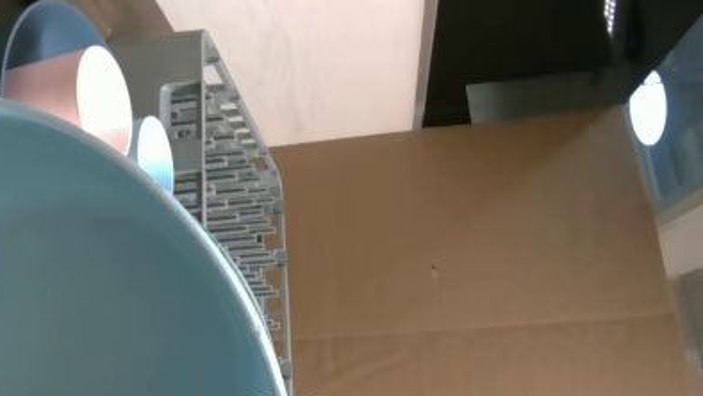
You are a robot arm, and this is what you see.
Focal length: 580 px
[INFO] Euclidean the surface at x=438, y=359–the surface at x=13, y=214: 103 cm.
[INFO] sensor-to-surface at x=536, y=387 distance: 106 cm.
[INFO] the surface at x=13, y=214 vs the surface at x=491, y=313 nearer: The surface at x=13, y=214.
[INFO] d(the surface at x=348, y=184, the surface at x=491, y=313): 37 cm.
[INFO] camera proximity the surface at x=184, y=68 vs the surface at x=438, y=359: The surface at x=184, y=68.
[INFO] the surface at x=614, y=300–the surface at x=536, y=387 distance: 21 cm.
